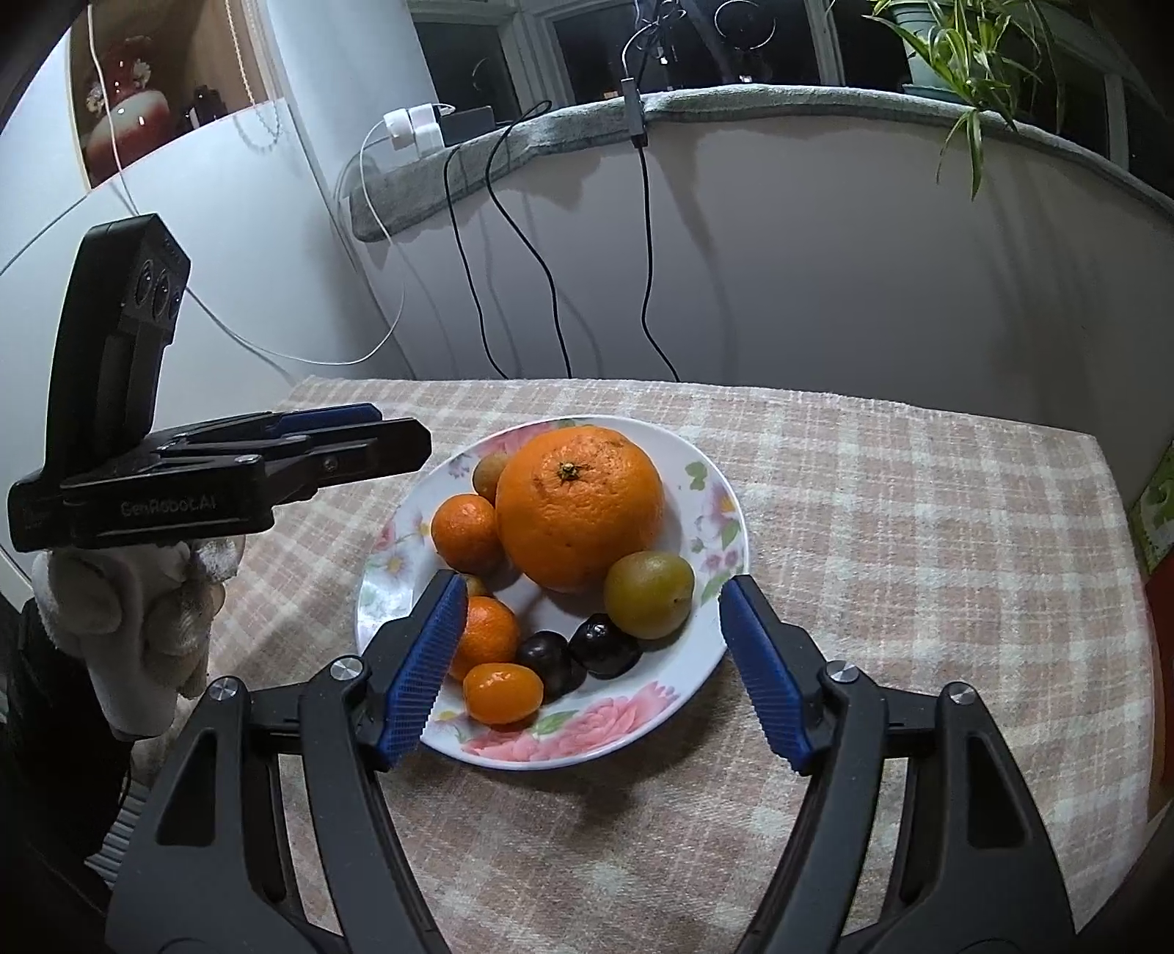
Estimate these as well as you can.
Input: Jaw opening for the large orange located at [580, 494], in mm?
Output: 69mm
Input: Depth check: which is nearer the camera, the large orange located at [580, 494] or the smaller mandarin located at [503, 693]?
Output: the smaller mandarin
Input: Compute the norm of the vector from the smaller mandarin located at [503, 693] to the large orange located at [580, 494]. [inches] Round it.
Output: 3in
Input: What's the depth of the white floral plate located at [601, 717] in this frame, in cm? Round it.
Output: 14cm
